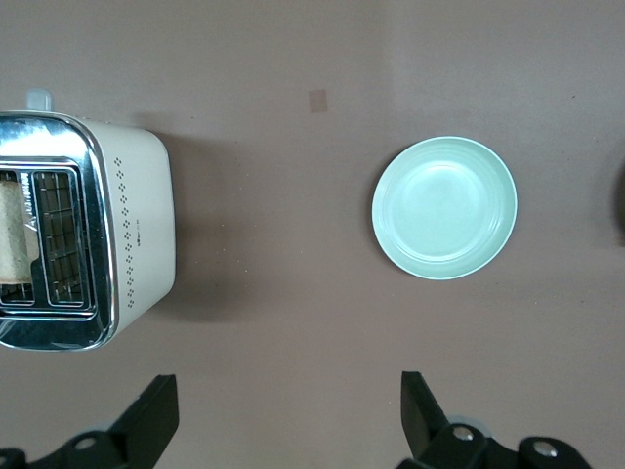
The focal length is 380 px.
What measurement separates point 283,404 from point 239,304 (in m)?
0.182

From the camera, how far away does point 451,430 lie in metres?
0.107

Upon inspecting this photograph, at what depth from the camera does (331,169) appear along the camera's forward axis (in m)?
0.535

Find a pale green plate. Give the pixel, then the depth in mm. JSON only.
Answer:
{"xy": [444, 208], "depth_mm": 535}

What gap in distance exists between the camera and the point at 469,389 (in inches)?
23.46

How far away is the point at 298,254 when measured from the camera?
560 mm

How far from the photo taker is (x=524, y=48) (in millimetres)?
498

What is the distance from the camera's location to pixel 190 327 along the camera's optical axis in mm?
587

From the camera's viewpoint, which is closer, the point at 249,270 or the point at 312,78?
the point at 312,78

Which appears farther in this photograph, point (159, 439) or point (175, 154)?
point (175, 154)

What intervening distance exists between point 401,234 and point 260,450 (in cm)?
42.9

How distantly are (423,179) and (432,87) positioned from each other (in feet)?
0.405

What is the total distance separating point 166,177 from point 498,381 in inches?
23.04

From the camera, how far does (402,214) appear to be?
21.12 inches

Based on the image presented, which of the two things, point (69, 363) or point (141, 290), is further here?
point (69, 363)

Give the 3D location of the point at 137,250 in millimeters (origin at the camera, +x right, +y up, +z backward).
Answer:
(-205, -14, -433)

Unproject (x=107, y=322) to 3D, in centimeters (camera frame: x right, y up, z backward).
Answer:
(-22.0, -8.9, -39.8)

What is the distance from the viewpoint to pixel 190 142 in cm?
53.2
